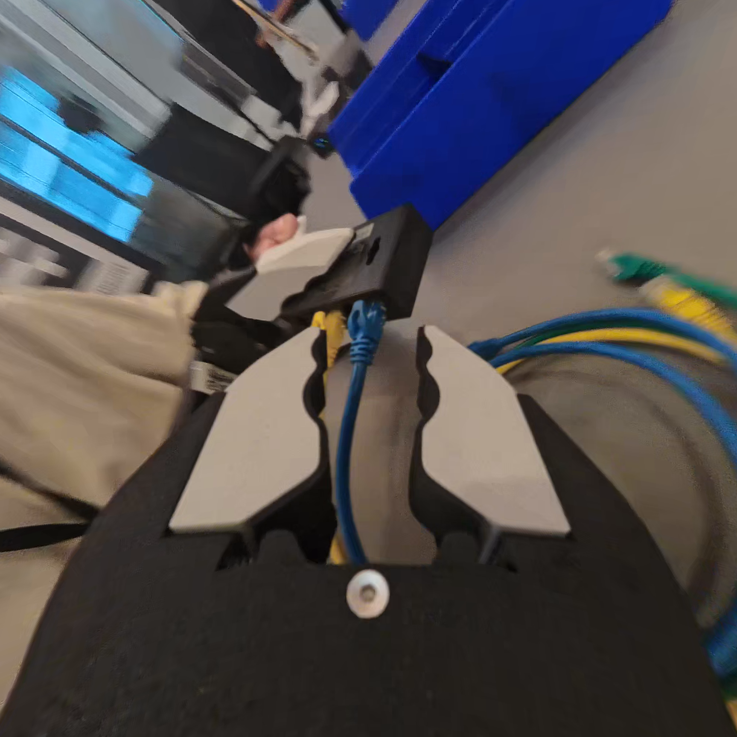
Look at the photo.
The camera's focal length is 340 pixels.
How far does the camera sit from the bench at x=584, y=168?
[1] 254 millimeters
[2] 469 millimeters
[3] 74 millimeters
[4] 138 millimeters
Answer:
1
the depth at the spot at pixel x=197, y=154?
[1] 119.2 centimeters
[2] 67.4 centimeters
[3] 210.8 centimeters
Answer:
1
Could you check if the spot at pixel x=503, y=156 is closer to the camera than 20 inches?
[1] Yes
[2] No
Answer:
1
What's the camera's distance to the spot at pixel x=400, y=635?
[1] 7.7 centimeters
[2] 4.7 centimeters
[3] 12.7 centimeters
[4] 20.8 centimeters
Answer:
2
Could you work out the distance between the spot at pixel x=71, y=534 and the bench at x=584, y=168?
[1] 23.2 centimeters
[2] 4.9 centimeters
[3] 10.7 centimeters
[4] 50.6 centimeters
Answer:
4
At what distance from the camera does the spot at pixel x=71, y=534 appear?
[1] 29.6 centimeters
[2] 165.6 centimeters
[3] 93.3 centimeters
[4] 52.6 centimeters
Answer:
1
